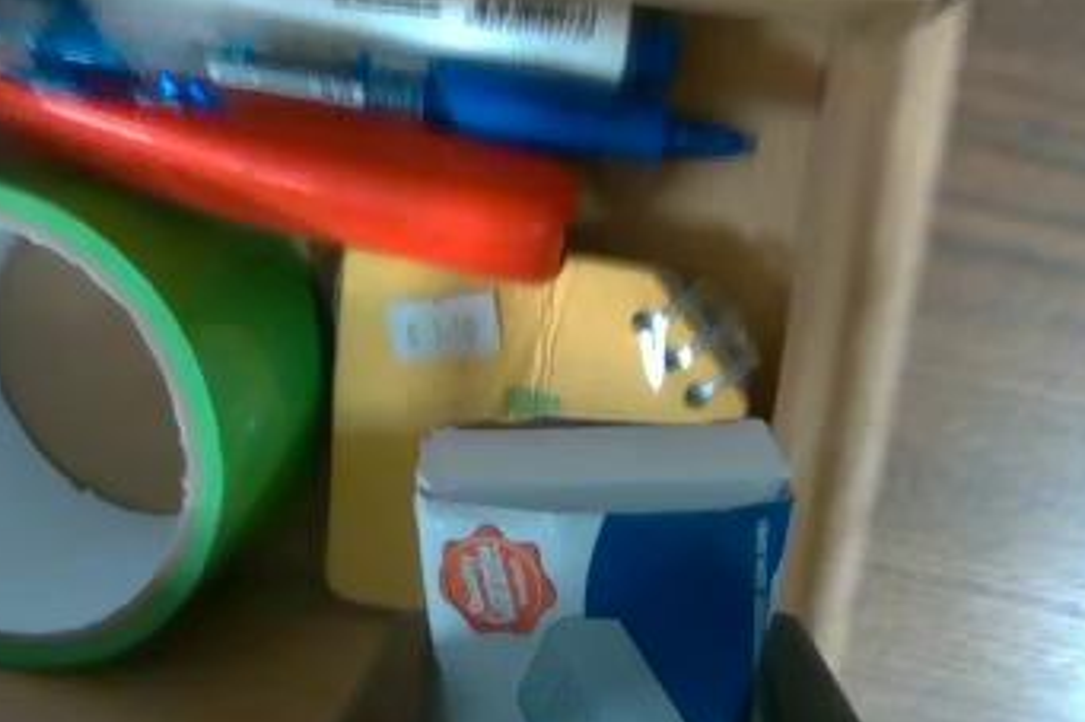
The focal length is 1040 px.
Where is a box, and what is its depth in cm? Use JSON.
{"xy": [606, 526], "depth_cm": 7.9}
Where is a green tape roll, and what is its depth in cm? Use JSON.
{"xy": [33, 574], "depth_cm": 20.4}
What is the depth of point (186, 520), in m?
0.176
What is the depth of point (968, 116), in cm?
19.0
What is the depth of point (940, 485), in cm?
20.8
